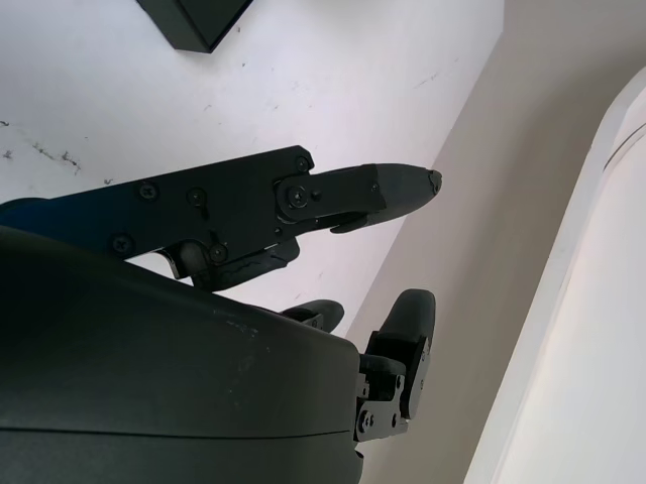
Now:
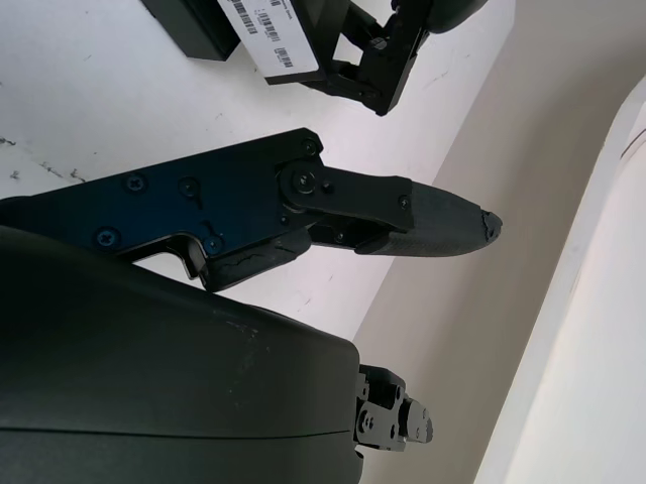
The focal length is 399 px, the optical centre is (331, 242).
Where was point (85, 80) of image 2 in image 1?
[77, 67]
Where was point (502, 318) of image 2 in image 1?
[492, 317]
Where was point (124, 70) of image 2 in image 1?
[115, 59]
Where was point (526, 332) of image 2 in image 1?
[516, 331]
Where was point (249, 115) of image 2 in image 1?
[237, 108]
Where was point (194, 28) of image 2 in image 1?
[180, 20]
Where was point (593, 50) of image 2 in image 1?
[581, 57]
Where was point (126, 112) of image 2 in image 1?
[116, 99]
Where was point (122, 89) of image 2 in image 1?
[113, 77]
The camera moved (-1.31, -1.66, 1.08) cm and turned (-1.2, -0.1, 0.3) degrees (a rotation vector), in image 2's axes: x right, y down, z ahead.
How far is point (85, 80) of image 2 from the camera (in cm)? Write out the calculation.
Match in image 1: (77, 67)
Lens distortion: small
With the camera's turn undone = (77, 67) rotated by (1.2, 0.1, -0.3) degrees = (75, 58)
Disparity in y = 58 - 80 = -22 px
Pixels from centre = 58 - 242 = -184 px
Depth = (focal length * move down - pixels from centre * move ahead) / disparity = (399 * (-1.66) - (-184) * 1.08) / (-22) = (-662.34 - (-198.72)) / (-22) = -463.62 / (-22) = 21.1 cm
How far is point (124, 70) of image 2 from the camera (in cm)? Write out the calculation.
Match in image 1: (115, 59)
Lens distortion: small
With the camera's turn undone = (115, 59) rotated by (1.2, 0.1, -0.3) degrees = (113, 50)
Disparity in y = 50 - 70 = -20 px
Pixels from centre = 50 - 242 = -192 px
Depth = (focal length * move down - pixels from centre * move ahead) / disparity = (399 * (-1.66) - (-192) * 1.08) / (-20) = (-662.34 - (-207.36)) / (-20) = -454.98 / (-20) = 22.7 cm
